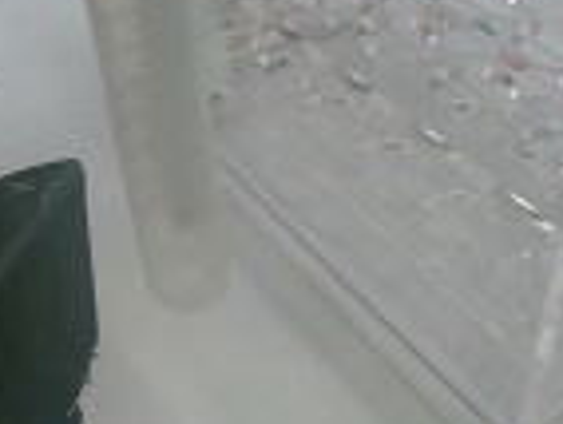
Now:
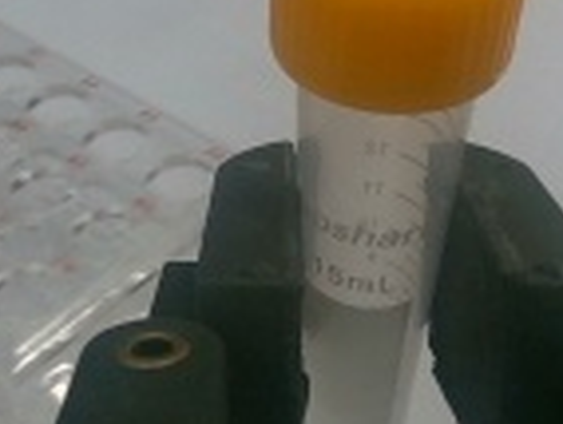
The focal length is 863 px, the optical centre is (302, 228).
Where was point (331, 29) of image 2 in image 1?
moved
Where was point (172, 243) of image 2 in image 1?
out of view
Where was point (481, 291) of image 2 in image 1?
on the gripper
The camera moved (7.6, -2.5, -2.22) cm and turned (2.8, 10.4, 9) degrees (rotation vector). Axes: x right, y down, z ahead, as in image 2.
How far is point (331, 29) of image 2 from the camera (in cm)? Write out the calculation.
Same point in image 1: it moved, so can't triangulate
Estimated depth ≈ 5.9 cm
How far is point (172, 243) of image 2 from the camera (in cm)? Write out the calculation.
Same point in image 1: out of view, so can't triangulate
Estimated depth ≈ 19.2 cm
